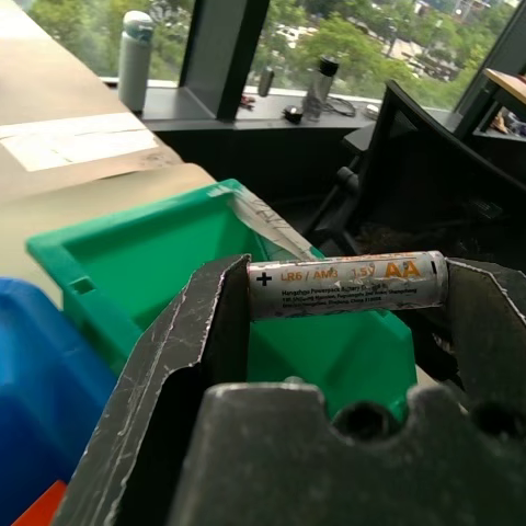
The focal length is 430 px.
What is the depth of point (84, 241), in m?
0.197
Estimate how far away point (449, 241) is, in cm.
83.4
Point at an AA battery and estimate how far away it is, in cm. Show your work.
Location: (349, 285)
Endpoints: (250, 292), (448, 277)
Size in pixels = sqrt((448 - 250)**2 + (292 - 277)**2) = 199 px
True size ~ 4.6 cm
Distance from the camera = focal length * true size / size in pixels = 430 * 4.6 / 199 = 9.9 cm
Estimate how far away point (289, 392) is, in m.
0.061
